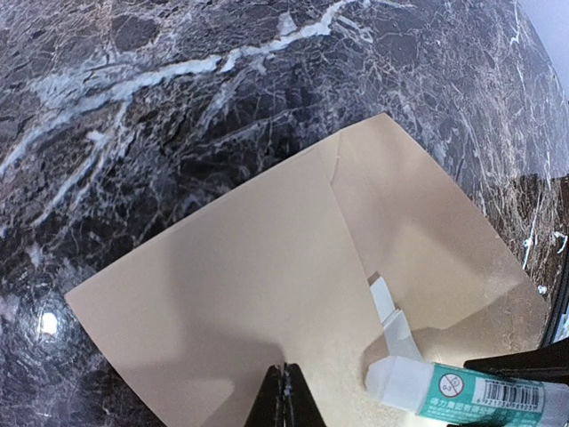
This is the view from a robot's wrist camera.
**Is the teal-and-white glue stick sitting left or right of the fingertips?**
Right

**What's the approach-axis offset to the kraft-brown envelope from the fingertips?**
0.012 m

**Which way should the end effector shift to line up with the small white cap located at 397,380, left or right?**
Right

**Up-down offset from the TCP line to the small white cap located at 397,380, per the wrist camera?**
Down 0.007 m

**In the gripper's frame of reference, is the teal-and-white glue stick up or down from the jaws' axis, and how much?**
Down 0.006 m

